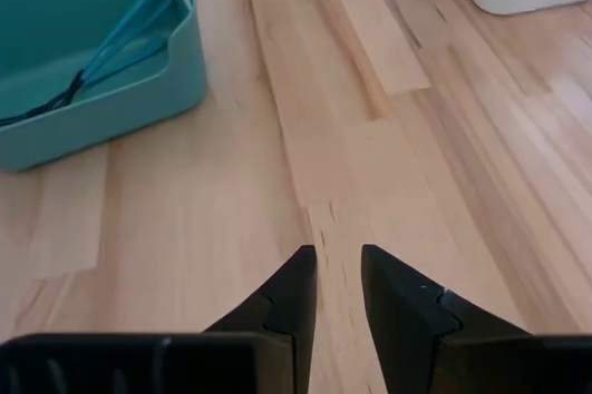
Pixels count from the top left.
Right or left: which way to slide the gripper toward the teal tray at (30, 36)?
Easy: left.
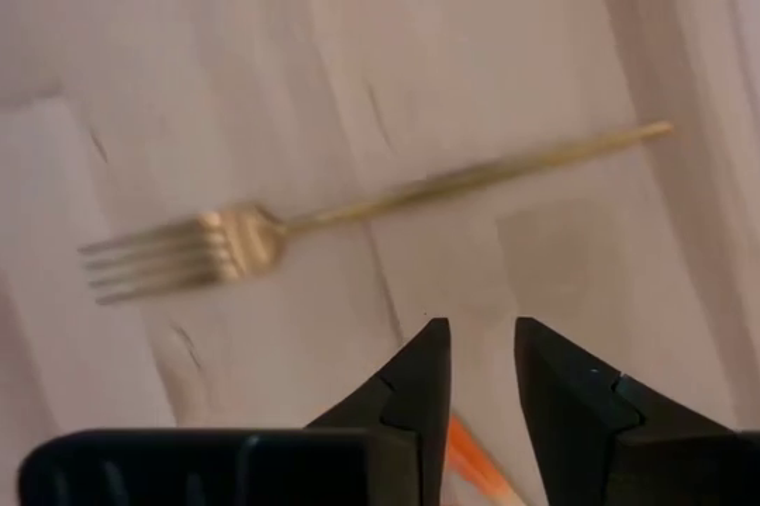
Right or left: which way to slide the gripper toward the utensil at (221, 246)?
Easy: left.
